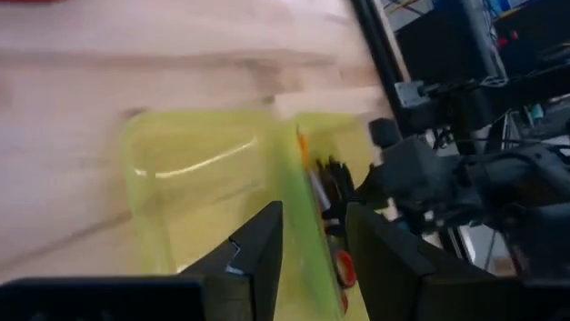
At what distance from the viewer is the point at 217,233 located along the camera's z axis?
0.23m

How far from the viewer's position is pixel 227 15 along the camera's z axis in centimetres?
30.3

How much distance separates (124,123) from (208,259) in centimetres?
17.7

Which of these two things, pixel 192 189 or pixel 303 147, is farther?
pixel 303 147

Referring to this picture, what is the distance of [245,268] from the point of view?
6.0 centimetres

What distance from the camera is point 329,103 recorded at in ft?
1.30

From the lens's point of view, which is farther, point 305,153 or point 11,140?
point 305,153

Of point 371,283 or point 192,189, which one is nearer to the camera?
point 371,283

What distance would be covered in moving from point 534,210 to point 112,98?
0.998ft

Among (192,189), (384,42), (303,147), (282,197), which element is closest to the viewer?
(192,189)

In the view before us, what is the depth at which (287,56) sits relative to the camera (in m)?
0.36

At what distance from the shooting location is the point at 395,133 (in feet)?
0.99

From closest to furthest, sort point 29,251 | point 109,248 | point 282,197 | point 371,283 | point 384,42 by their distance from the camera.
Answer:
1. point 371,283
2. point 29,251
3. point 109,248
4. point 282,197
5. point 384,42

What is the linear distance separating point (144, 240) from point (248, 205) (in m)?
0.09

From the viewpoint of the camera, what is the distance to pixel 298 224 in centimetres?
29.7

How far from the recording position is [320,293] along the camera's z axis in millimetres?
290

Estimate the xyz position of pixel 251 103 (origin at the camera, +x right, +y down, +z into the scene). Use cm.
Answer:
(-3.4, -5.7, 29.6)

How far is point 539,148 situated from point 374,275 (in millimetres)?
244

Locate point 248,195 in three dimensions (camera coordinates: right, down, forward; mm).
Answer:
(-32, 31, 264)

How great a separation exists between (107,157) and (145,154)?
25 mm

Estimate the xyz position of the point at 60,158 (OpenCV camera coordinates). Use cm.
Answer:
(-13.3, -0.1, 17.5)

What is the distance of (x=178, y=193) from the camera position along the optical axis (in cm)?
22.0
